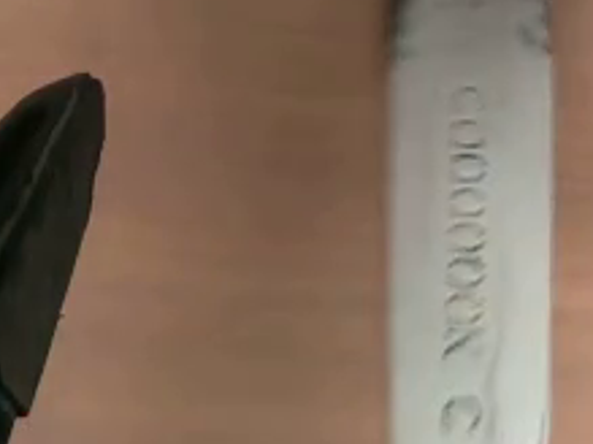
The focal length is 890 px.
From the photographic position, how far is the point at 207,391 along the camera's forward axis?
251mm

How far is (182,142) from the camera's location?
0.847ft

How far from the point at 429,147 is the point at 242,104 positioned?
5.6 centimetres

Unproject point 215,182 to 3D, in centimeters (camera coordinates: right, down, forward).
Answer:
(-2.3, -1.2, 25.6)

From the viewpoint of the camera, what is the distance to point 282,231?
254 mm

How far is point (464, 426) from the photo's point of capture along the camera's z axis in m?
0.235

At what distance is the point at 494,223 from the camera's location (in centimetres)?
24.1

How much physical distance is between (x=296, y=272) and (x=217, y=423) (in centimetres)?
4.6

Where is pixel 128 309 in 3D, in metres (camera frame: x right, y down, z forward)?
(-0.046, 0.024, 0.255)

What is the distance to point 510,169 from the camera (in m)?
0.244

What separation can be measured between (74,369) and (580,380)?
5.50 inches

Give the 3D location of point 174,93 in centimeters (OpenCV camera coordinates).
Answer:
(-3.5, -3.8, 26.0)

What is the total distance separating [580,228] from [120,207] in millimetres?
132

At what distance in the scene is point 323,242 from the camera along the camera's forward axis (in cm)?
25.3

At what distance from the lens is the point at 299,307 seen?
25.1 centimetres

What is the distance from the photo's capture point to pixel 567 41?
0.253m

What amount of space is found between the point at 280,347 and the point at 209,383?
0.070 ft

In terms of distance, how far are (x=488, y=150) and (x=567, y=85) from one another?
3.3 cm
